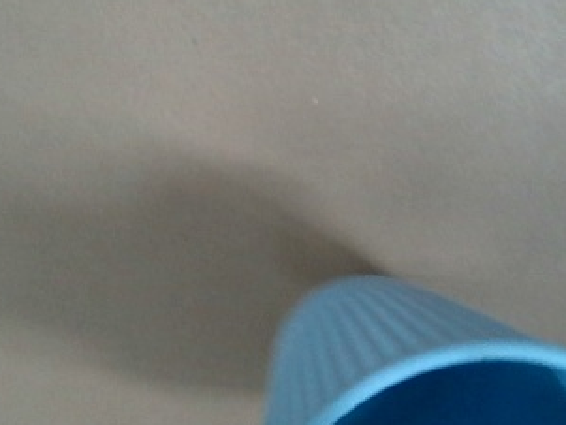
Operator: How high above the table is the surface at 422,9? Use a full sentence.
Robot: The surface at 422,9 is 0.0 inches above the table.
